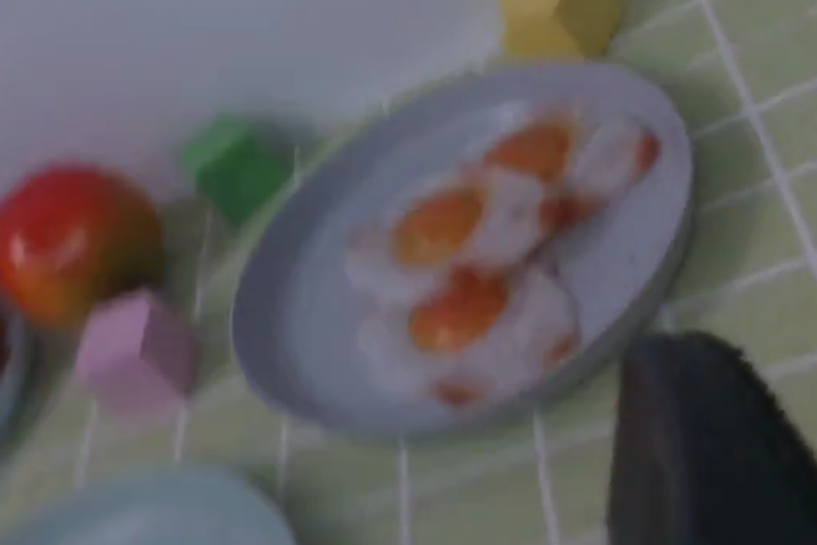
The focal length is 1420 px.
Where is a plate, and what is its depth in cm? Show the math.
Location: (296, 311)
Opposite edges: (245, 372), (689, 138)
Size in the image = sqrt((689 - 245)**2 + (372 - 138)**2) = 502 px
Real size ~ 18.2 cm
Depth = focal length * real size / size in the image = 1420 * 18.2 / 502 = 51.5 cm
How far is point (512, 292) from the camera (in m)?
0.493
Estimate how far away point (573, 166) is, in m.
0.523
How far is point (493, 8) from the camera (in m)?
0.628
